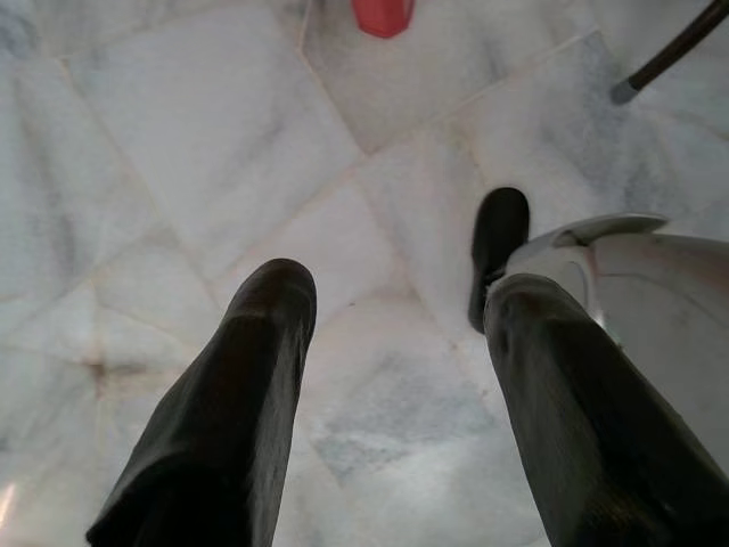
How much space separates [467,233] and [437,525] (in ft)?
1.398

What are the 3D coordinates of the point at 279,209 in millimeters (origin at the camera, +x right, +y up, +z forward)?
(-120, 89, 631)

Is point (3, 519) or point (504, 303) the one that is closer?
point (504, 303)

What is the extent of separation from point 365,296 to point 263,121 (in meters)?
0.277

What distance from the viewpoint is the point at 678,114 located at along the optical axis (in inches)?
22.75

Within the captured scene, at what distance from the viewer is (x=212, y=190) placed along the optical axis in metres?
0.636

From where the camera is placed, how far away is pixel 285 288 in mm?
87

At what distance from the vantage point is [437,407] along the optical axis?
637 mm

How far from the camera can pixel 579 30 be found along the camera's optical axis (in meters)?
0.577

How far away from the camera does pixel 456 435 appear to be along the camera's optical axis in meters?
0.638

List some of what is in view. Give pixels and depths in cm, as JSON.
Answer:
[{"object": "marble floor", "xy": [160, 147], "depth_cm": 63.5}]

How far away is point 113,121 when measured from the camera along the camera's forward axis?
63.7 centimetres

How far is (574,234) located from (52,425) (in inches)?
30.82

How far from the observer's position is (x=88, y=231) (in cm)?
65.8

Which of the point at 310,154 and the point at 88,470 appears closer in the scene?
the point at 310,154

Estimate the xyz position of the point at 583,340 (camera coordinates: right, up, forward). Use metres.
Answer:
(0.033, -0.010, 0.069)

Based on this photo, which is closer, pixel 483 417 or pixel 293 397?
pixel 293 397

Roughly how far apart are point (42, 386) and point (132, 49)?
51.7 cm
